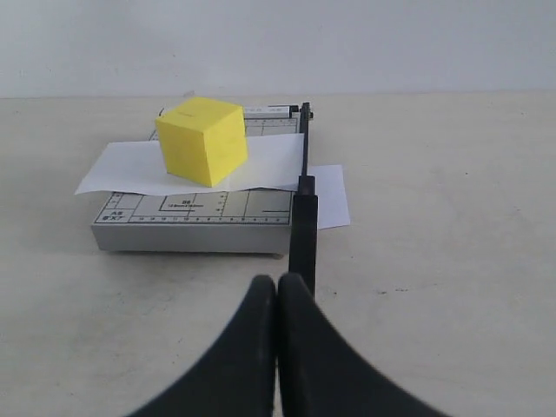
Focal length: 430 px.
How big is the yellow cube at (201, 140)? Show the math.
Real size ≈ 9.1 cm
Opposite edges: (197, 98), (207, 186)
Size in the image = √((207 − 197)² + (186 − 98)²) = 89 px
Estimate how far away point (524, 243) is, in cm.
37.5
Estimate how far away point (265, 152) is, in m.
0.454
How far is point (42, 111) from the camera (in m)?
0.673
